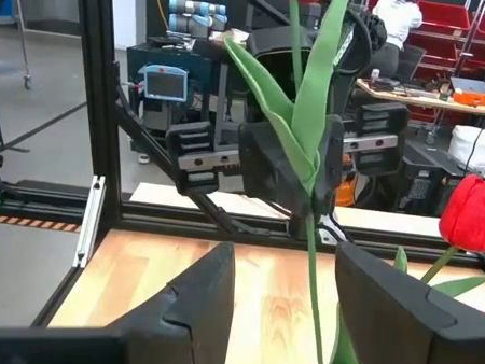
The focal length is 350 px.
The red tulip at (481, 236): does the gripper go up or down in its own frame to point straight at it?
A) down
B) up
A)
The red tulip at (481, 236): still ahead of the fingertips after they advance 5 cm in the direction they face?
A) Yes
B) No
A)
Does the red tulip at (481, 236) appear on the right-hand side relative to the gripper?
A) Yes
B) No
A)
